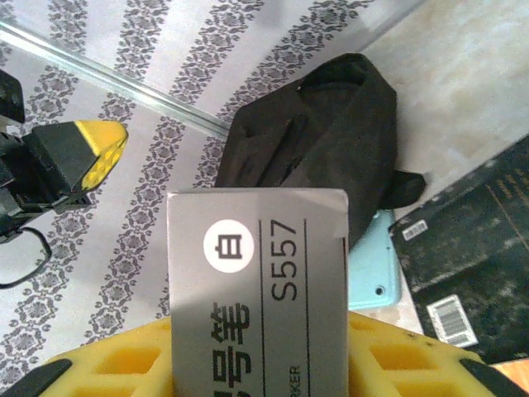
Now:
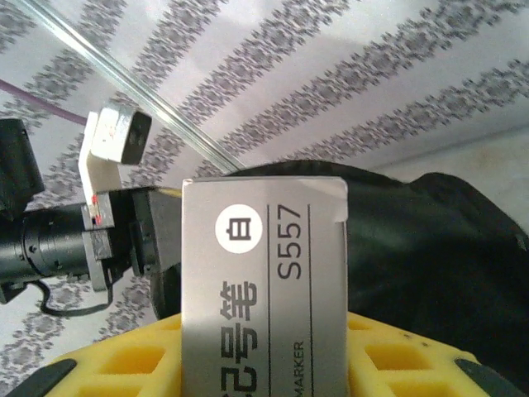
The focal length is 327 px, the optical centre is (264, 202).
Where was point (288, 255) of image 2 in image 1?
moved
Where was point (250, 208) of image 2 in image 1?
moved
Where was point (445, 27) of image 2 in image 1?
out of view
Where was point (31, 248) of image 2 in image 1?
out of view
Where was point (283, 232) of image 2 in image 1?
moved
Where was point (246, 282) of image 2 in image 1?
moved
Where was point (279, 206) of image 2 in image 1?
moved
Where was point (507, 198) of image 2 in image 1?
[455, 50]
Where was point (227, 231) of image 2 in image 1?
moved
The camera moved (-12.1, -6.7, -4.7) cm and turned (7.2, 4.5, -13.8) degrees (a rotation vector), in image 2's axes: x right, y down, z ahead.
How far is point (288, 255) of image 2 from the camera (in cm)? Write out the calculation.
In image 1: it moved, so can't triangulate
Depth by eye: about 6.2 cm
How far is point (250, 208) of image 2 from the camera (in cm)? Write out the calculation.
In image 1: it moved, so can't triangulate
Depth by eye: about 6.4 cm
